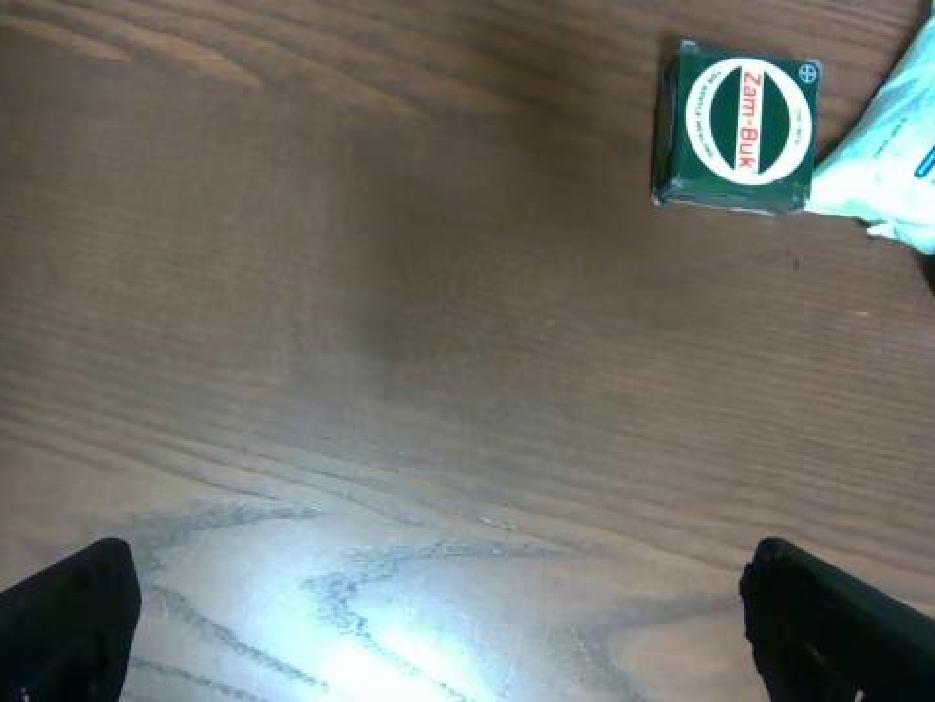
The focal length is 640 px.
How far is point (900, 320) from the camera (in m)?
0.289
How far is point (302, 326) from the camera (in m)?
0.280
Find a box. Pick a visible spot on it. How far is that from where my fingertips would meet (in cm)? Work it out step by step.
Where the fingertips would meet: at (428, 575), depth: about 9.5 cm
Box: at (735, 123), depth: about 26.2 cm
Ahead = object depth - fingertip depth = 26.2 - 9.5 = 16.7 cm
Right of the fingertips: about 12.6 cm
Down from the fingertips: about -12.8 cm
Total distance = sqrt(ahead^2 + right^2 + down^2) = sqrt(16.7^2 + 12.6^2 + (-12.8)^2) = 24.5 cm
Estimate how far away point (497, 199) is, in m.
0.287
